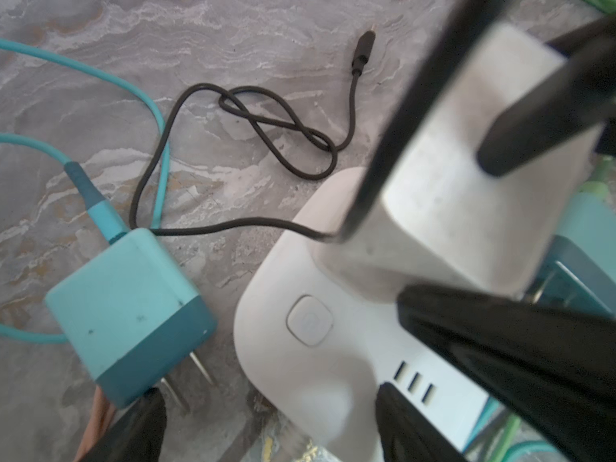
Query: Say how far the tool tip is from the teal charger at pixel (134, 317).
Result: 2.1 in
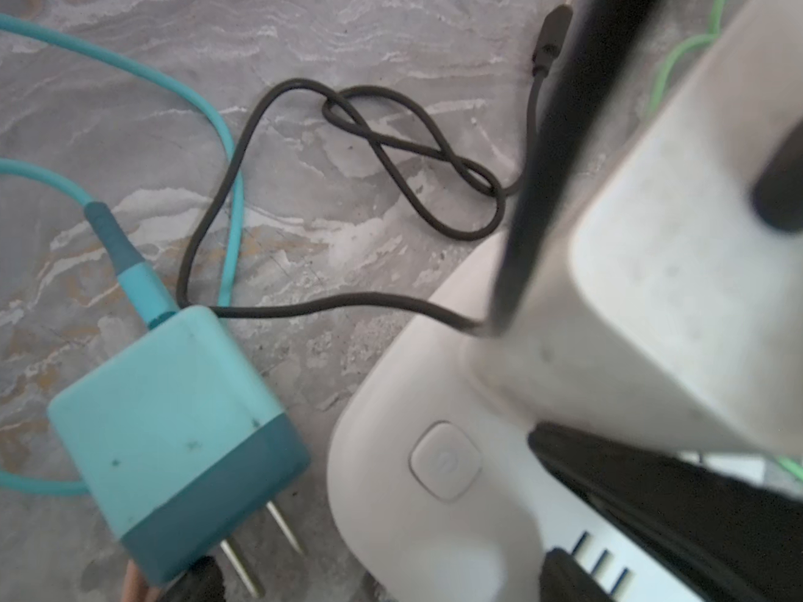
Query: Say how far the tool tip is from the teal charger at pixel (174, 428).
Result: 2.2 in
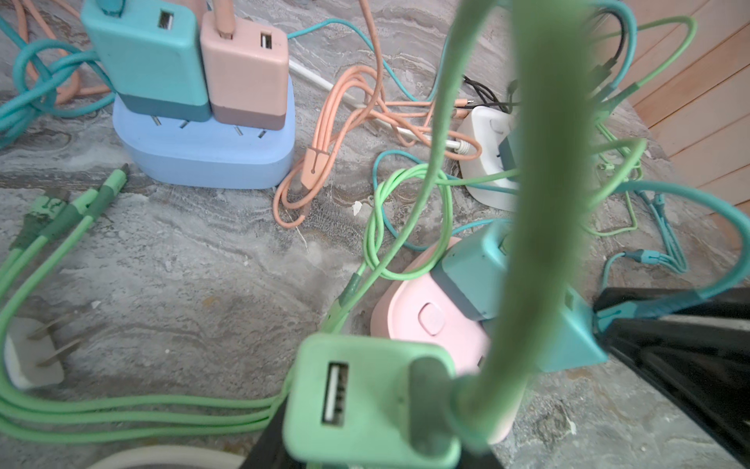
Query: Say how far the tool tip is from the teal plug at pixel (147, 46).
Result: 6.4 in
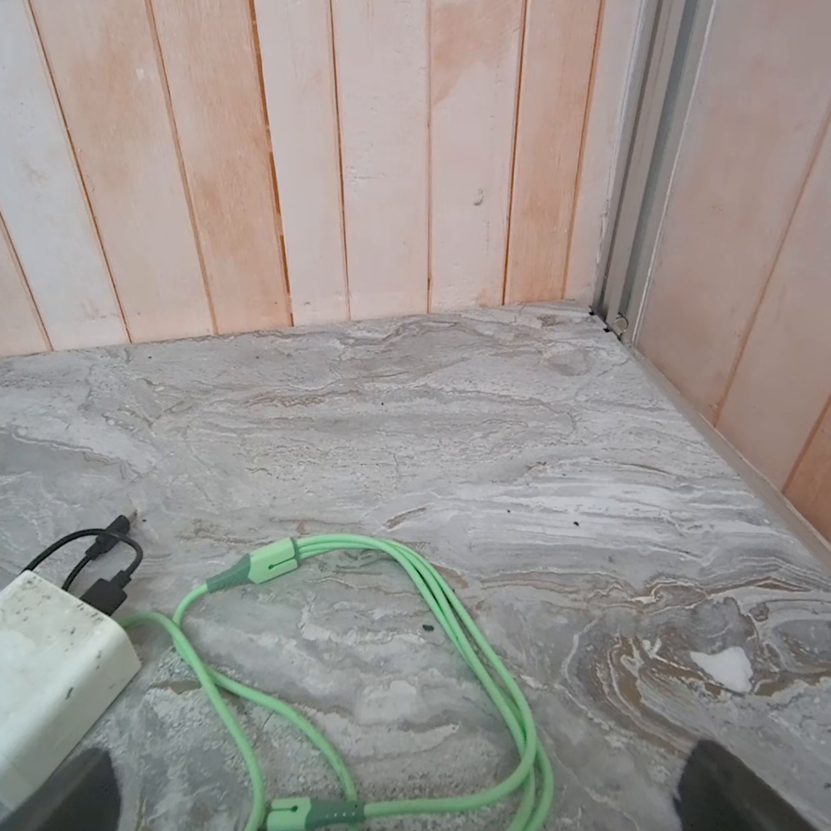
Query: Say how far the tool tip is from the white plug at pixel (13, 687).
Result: 6.1 in
